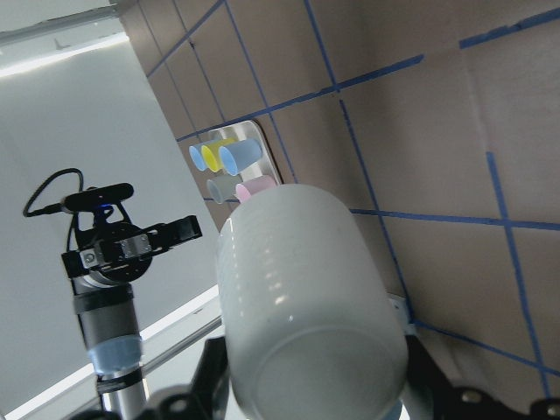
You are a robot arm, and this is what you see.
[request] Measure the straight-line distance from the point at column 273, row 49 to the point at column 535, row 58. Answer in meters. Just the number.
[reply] 0.48
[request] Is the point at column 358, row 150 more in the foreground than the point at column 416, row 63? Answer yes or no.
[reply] no
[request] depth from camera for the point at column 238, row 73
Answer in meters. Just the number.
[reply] 0.92
